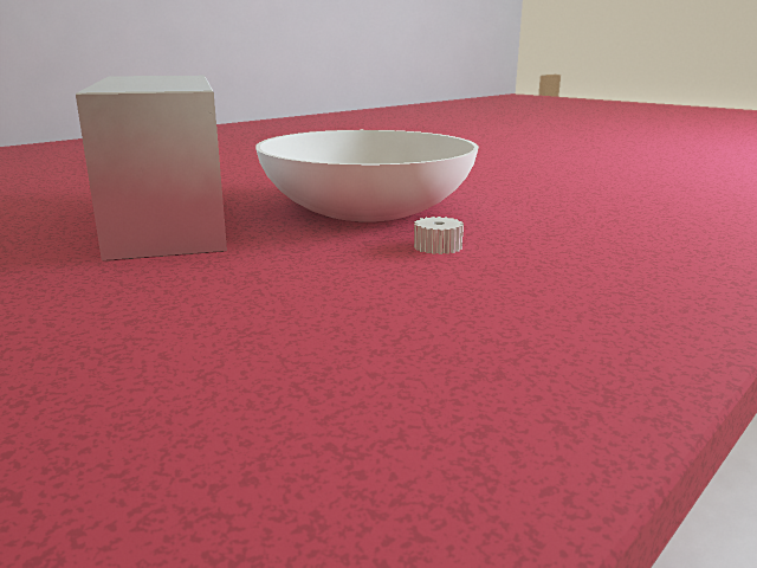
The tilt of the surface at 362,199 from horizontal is 53°.
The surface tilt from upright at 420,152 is 25°.
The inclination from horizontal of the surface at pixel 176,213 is 90°.
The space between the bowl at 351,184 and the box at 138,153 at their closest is 0.028 meters.
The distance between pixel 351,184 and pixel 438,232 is 0.064 meters.
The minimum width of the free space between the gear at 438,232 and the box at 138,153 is 0.115 meters.
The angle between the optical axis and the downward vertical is 69°.
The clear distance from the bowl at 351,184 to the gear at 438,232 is 0.020 meters.
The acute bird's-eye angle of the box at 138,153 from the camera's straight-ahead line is 16°.
